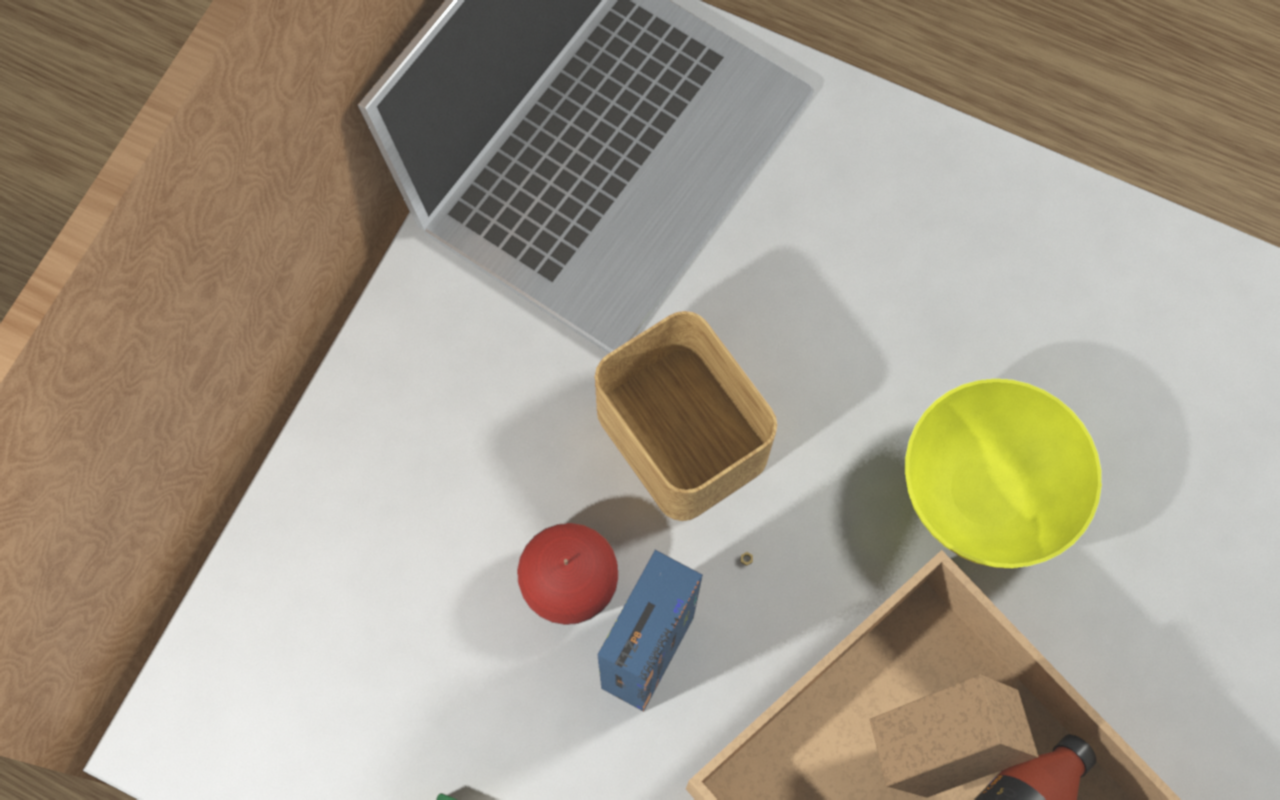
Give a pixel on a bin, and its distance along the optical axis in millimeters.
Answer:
(684, 415), 1332 millimeters

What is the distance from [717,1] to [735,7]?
0.027 metres

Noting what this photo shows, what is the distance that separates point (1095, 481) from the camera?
4.142ft

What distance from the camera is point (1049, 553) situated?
125.1cm

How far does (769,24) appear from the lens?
222.3cm

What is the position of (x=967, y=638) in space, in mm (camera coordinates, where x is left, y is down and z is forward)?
(-261, 190, 1276)

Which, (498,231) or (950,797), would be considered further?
(498,231)

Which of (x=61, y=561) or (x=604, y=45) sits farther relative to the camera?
(x=604, y=45)

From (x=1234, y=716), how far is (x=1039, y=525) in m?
0.210

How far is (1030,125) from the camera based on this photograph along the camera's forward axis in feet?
7.143

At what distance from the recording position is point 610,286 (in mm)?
1358

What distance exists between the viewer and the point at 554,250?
4.486 feet

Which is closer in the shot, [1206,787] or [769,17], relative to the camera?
[1206,787]

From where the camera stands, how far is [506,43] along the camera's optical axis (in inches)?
52.35

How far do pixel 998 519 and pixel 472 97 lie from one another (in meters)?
0.554

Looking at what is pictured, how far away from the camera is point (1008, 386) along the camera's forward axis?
1289 mm

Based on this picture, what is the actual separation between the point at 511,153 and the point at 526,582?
392 millimetres

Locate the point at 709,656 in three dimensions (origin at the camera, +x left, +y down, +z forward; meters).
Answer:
(-0.055, 0.204, 1.273)
